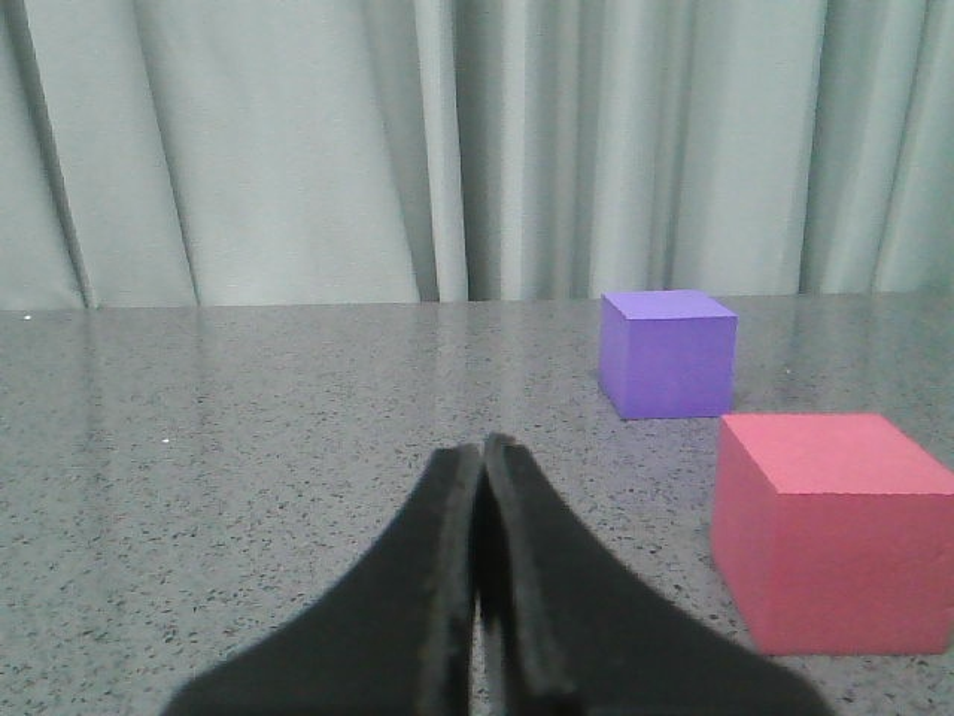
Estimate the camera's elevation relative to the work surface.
17.1 centimeters.

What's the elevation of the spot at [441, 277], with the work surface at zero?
2.2 centimeters.

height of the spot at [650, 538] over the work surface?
0.0 centimeters.

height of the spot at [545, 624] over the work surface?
12.5 centimeters.

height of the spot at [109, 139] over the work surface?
14.7 centimeters.

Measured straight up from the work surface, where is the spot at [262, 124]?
15.8 centimeters.

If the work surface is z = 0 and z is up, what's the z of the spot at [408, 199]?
9.2 centimeters.

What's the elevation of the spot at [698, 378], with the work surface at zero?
2.4 centimeters.

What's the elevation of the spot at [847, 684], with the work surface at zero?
0.0 centimeters.

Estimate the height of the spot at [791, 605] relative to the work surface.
1.8 centimeters.

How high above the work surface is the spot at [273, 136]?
14.8 centimeters.

